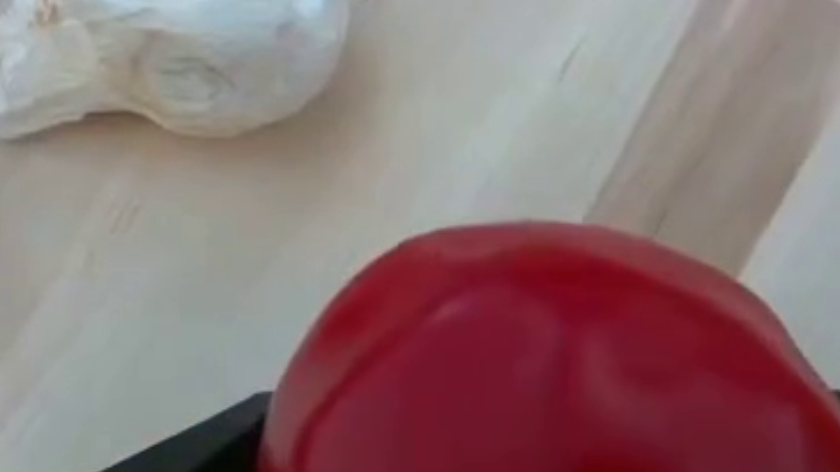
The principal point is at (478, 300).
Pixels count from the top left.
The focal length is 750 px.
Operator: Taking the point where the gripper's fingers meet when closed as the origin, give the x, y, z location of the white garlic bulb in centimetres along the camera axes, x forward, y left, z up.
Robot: (-0.9, 5.1, 5.6)
